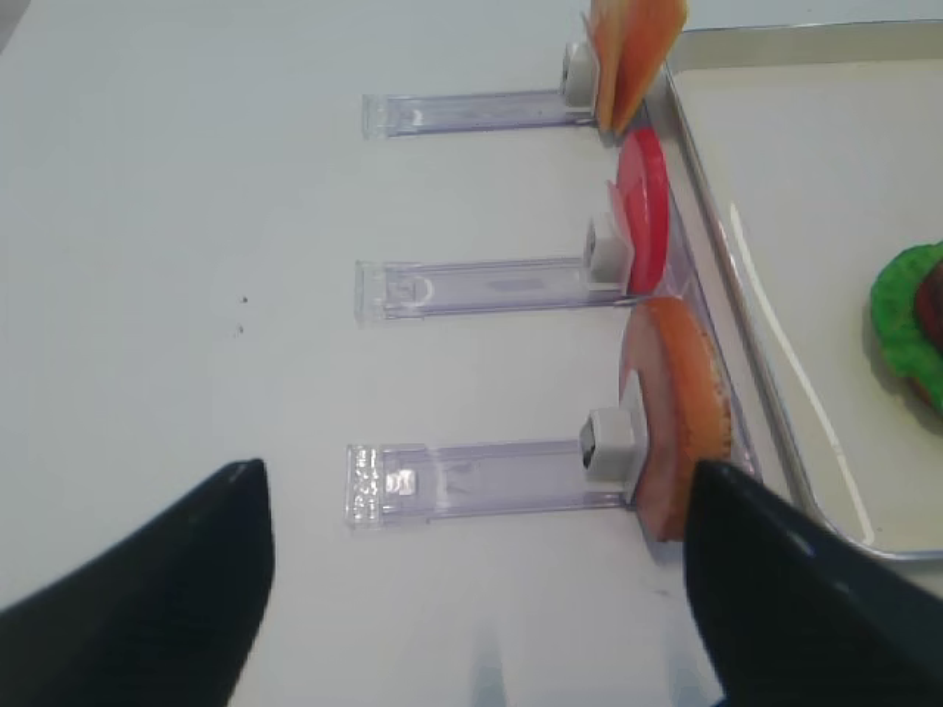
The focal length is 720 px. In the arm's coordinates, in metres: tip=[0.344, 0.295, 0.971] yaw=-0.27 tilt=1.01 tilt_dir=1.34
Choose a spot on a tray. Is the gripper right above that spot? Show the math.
Tray: pixel (811, 124)
Where the gripper would land: (504, 694)
Error right in the image ≈ 0.209 m
Error up in the image ≈ 0.328 m
Image right, in the arm's axes = (cos(yaw), sin(yaw)) = (cos(-0.27), sin(-0.27)) = (0.964, -0.267)
Image up, in the arm's axes = (-sin(yaw), cos(yaw)) = (0.267, 0.964)
Move = error right × image right + error up × image up = 0.209 × (0.964, -0.267) + 0.328 × (0.267, 0.964) = (0.289, 0.260) m
New position = tip + move = (0.344, 0.295) + (0.289, 0.260) = (0.633, 0.555) m
Distance to move = √(0.289² + 0.260²) = 0.389 m
Lined up (within 0.02 m)? 0.389 ≥ 0.02, so no
